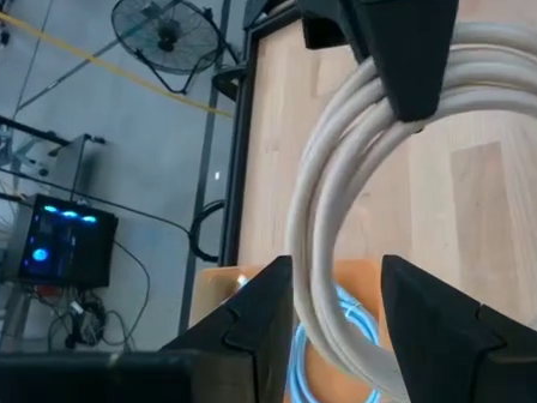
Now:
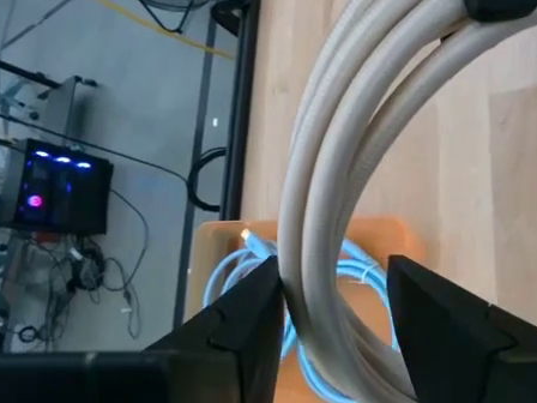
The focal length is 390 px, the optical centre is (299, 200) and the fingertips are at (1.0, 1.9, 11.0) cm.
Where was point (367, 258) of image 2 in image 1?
[350, 298]
